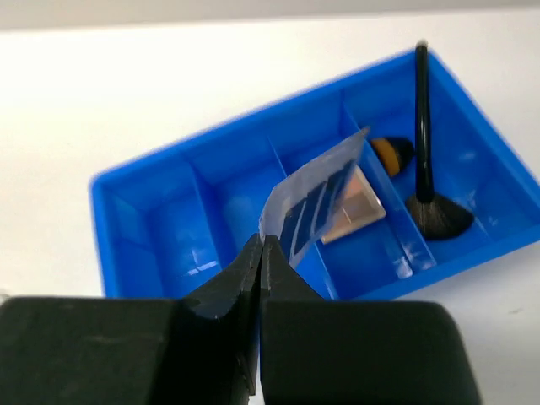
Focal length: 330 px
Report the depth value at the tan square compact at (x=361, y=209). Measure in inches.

12.6 inches or so.

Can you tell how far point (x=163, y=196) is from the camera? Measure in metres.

Maybe 0.361 metres.

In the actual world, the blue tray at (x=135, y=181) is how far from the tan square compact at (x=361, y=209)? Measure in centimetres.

Estimated: 22.1 centimetres.

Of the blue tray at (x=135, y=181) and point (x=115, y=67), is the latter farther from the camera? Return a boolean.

True

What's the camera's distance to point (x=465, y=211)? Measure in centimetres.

The camera is 31.7 centimetres from point (x=465, y=211).

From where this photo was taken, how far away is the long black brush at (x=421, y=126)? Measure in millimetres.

The depth is 309 millimetres.

